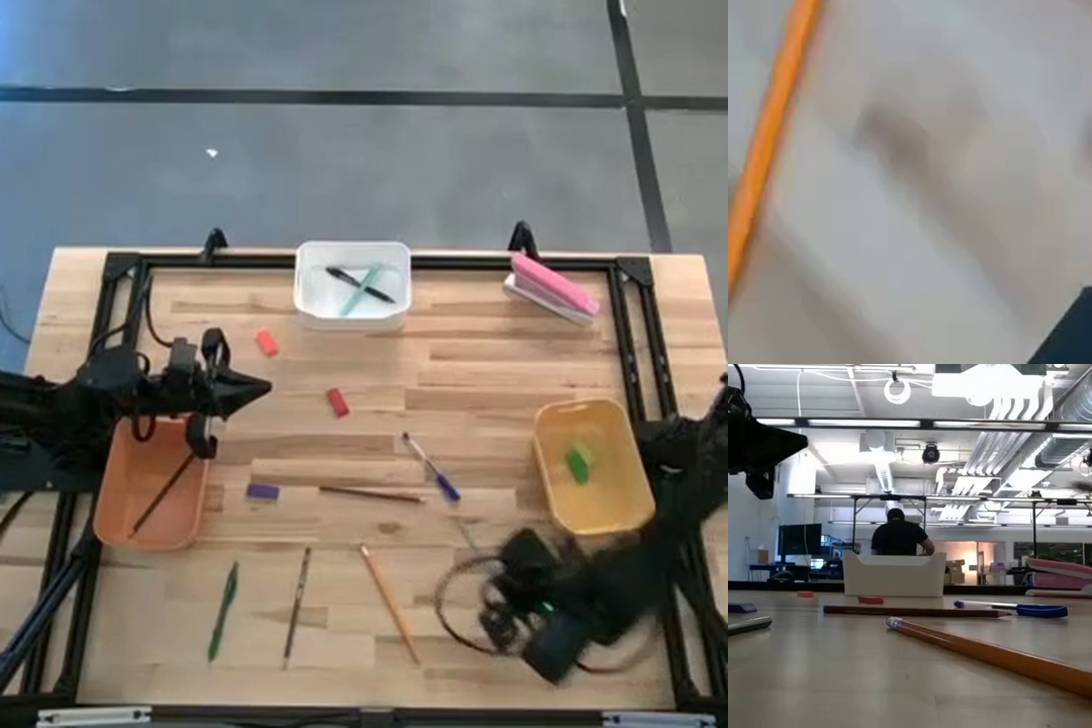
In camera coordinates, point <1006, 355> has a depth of 0.173 meters.
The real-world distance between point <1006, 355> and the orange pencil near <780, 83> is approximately 0.124 meters.
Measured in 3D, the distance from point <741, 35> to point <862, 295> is 0.108 meters.
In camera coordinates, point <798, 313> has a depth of 0.210 meters.
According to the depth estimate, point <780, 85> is 0.228 meters from the camera.
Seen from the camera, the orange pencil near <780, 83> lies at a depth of 0.228 meters.
